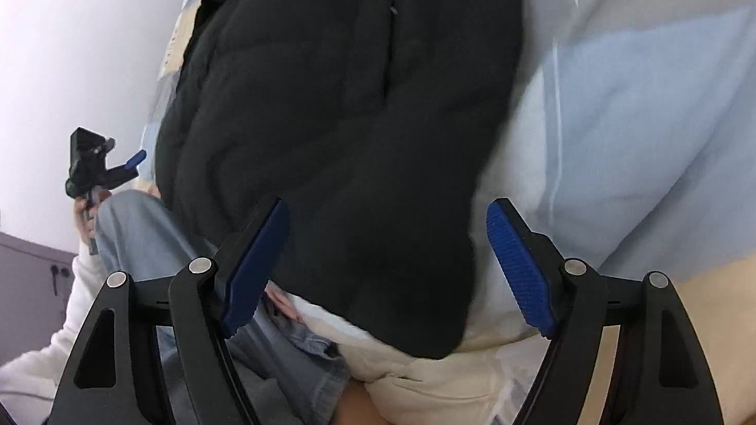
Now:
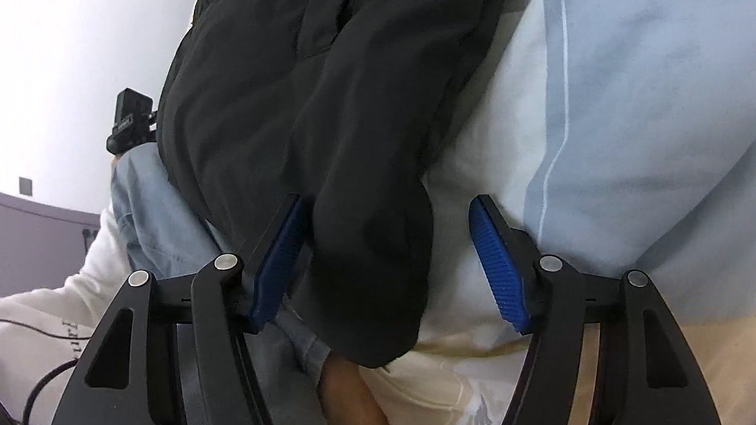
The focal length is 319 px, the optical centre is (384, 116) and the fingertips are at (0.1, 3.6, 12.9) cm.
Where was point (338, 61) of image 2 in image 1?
[390, 124]
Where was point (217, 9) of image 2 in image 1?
[242, 62]
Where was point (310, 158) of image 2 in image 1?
[368, 203]
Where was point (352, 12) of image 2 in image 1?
[394, 81]
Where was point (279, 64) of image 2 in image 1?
[325, 122]
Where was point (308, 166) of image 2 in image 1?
[365, 208]
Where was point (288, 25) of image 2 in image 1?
[330, 87]
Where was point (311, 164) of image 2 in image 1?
[367, 206]
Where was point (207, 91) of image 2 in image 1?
[247, 142]
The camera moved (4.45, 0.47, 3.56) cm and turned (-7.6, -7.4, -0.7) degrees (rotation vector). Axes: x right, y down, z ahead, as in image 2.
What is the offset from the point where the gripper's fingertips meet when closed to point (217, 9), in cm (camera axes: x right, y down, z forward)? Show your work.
In image 1: (242, 62)
Lens distortion: too large to triangulate
Depth ≈ 21.2 cm
Right of the camera ≈ -12.9 cm
Down from the camera ≈ -8.3 cm
From the fingertips = (right, down, depth) − fingertips = (-12.9, -8.3, 21.2) − (0.1, 3.6, 12.9) = (-13.0, -11.9, 8.3) cm
Between the fingers? no
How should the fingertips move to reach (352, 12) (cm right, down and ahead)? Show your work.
In image 1: (394, 81)
Lens distortion: small
With the camera's turn undone = (394, 81) rotated by (7.6, 7.4, 0.7) degrees = (437, 37)
Shift in x = 437 − 352 = 85 px
Pixels from centre = 437 − 384 = 53 px
Depth = (focal length × move right − pixels from centre × move ahead) / shift = (319 × 4.45 − 53 × 3.56) / 85 = (1419.55 − 188.68) / 85 = 1230.87 / 85 = 14.5 cm
Right of the camera ≈ -1.5 cm
Down from the camera ≈ -4.9 cm
From the fingertips = (right, down, depth) − fingertips = (-1.5, -4.9, 14.5) − (0.1, 3.6, 12.9) = (-1.6, -8.5, 1.6) cm
Between the fingers? no
